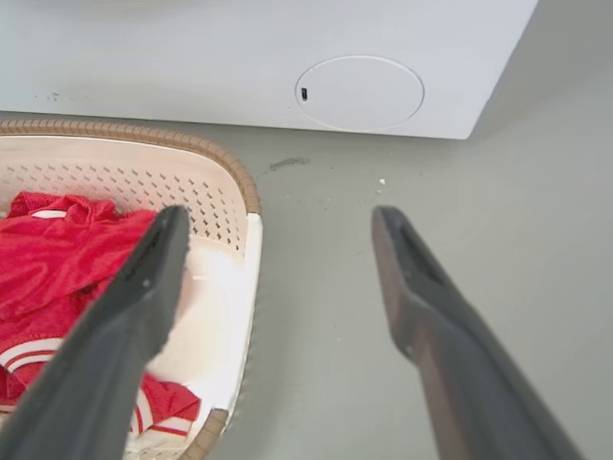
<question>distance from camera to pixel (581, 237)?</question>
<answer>approx. 45.6 centimeters</answer>
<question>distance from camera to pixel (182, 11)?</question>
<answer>approx. 34.7 centimeters</answer>
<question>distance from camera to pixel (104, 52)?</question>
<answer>approx. 40.2 centimeters</answer>
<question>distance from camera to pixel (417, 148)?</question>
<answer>approx. 50.1 centimeters</answer>
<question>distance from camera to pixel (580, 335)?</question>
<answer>approx. 42.3 centimeters</answer>
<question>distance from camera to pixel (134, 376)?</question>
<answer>approx. 8.1 centimeters</answer>
